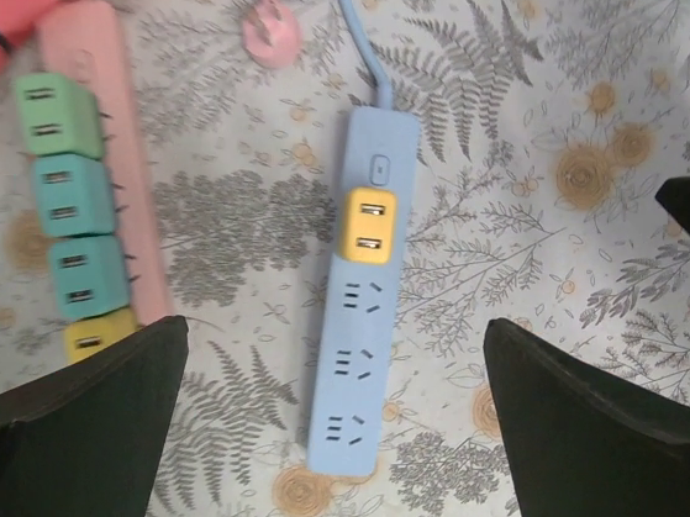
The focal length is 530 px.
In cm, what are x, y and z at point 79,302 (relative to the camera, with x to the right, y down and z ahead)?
(-13.5, 2.3, 26.8)

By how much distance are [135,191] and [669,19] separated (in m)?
0.379

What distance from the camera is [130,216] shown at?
0.311 m

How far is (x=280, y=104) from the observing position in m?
0.345

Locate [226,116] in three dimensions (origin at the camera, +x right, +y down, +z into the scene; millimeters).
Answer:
(-77, -92, 342)

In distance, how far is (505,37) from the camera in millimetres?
358

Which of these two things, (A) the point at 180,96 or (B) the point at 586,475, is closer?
(B) the point at 586,475

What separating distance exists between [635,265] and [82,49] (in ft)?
1.266

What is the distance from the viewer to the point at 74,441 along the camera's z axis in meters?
0.087

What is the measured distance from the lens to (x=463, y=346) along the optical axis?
1.195 ft

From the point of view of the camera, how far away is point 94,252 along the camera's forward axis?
0.882 ft

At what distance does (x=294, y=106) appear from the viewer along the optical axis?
0.346 metres

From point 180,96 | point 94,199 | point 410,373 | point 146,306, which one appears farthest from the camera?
point 410,373

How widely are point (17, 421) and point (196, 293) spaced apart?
0.274m

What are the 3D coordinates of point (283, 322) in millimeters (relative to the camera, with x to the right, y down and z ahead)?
(-41, 42, 352)

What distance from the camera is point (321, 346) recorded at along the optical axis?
1.077 ft

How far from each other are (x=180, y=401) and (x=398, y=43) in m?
0.276

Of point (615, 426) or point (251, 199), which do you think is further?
point (251, 199)

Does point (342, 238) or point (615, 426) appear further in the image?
point (342, 238)

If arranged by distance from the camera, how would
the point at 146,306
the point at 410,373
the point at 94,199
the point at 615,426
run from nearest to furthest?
the point at 615,426, the point at 94,199, the point at 146,306, the point at 410,373

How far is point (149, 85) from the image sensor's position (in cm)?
33.7

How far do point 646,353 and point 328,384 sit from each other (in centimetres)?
23.2

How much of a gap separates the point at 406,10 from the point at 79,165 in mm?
227
